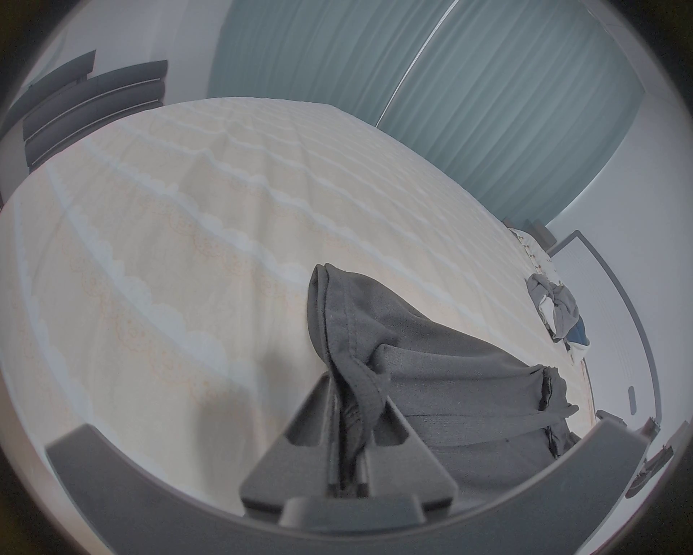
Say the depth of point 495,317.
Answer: 9.5 in
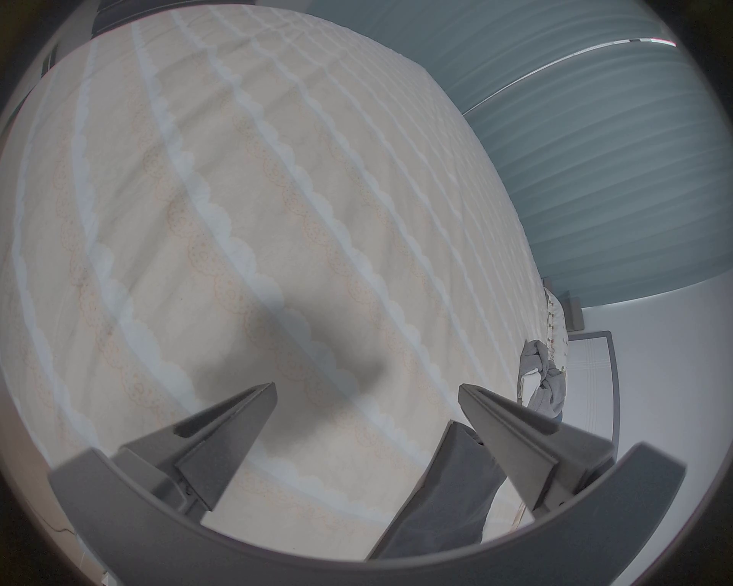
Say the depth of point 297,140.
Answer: 5.8 in
